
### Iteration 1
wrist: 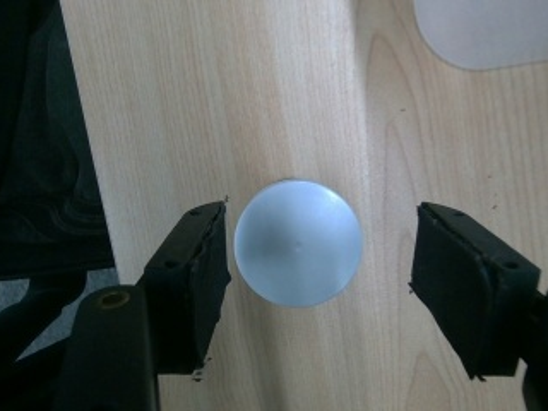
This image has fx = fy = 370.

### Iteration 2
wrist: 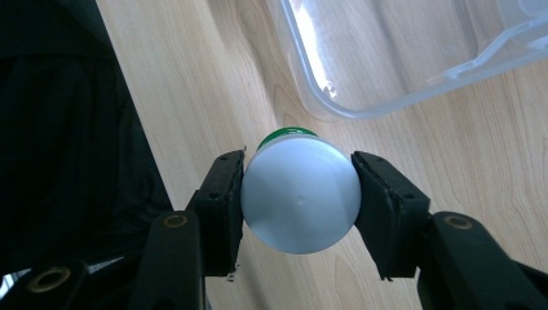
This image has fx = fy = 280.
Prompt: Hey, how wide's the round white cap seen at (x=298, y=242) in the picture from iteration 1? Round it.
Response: Approximately 4 centimeters

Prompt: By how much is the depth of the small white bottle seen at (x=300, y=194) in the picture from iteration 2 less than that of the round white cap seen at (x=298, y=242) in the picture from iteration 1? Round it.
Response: 3 centimeters

